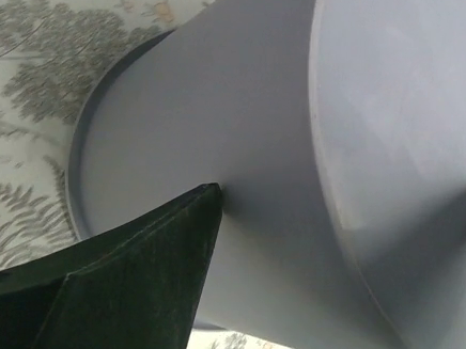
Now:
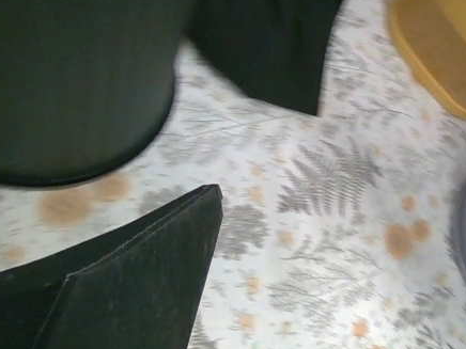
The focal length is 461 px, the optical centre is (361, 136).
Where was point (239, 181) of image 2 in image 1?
out of view
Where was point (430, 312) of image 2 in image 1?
hidden
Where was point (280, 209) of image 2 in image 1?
hidden
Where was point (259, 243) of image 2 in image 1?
hidden
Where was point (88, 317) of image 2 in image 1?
on the gripper
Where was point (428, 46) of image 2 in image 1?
out of view
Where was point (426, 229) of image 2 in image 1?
hidden
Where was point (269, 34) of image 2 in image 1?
out of view
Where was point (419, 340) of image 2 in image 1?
hidden
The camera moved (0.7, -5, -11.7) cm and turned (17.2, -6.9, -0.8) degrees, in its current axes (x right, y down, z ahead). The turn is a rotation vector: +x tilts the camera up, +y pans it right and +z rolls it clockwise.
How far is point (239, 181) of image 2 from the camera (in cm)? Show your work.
Match in image 1: out of view, so can't triangulate
Estimated depth ≈ 50.2 cm
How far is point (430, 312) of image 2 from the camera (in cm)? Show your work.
Match in image 1: hidden, so can't triangulate
Estimated depth ≈ 57.0 cm
